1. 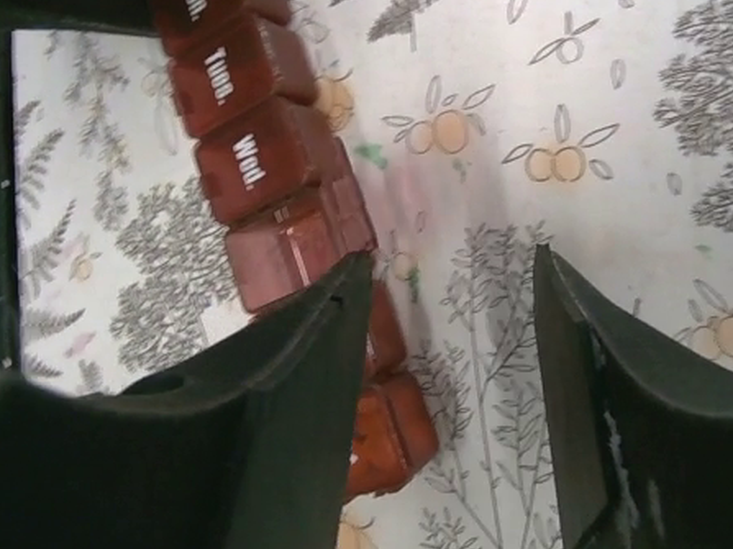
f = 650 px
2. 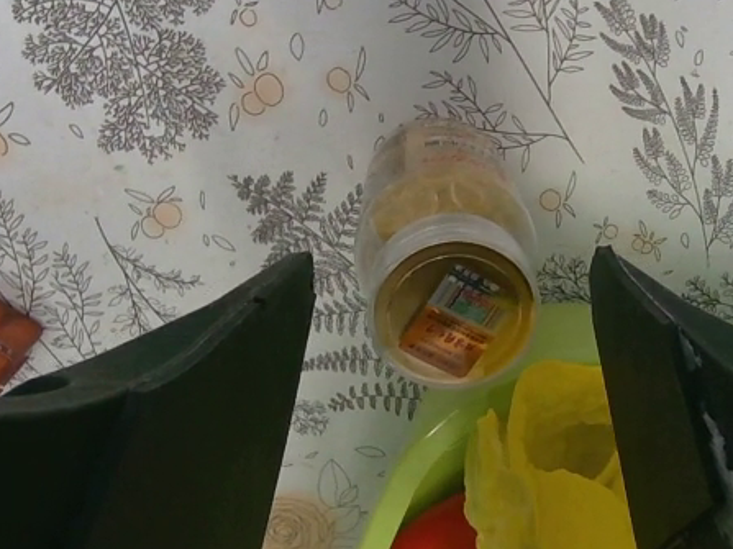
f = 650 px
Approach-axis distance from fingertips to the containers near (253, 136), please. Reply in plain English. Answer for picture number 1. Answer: Roughly 5 cm.
